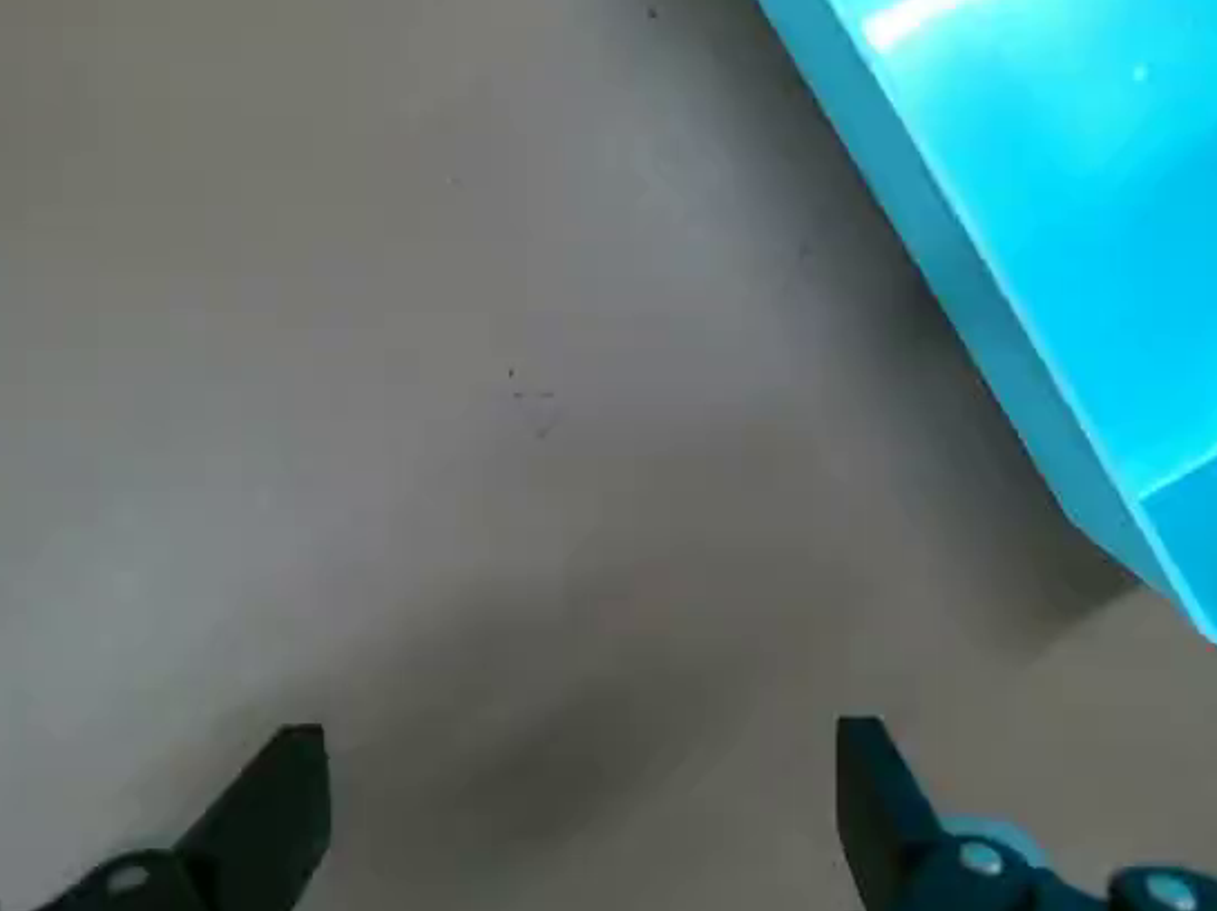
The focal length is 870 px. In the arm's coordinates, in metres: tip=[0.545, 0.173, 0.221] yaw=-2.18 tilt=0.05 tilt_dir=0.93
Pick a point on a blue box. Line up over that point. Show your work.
Blue box: at (1084, 85)
Spot straight below the gripper: (644, 494)
Offset right in the image ~ 0.176 m
Offset up in the image ~ 0.163 m
Image right, in the arm's axes = (cos(yaw), sin(yaw)) = (cos(-2.18), sin(-2.18)) = (-0.572, -0.820)
Image up, in the arm's axes = (-sin(yaw), cos(yaw)) = (0.820, -0.572)
Move = offset right * image right + offset up * image up = 0.176 * (-0.572, -0.820) + 0.163 * (0.820, -0.572) = (0.033, -0.238) m
Goal = tip + move = (0.545, 0.173) + (0.033, -0.238) = (0.578, -0.065) m
Distance to move = sqrt(0.033**2 + (-0.238)**2) = 0.240 m
Lined up to begin with (within 0.02 m)? 0.240 >= 0.02, so no
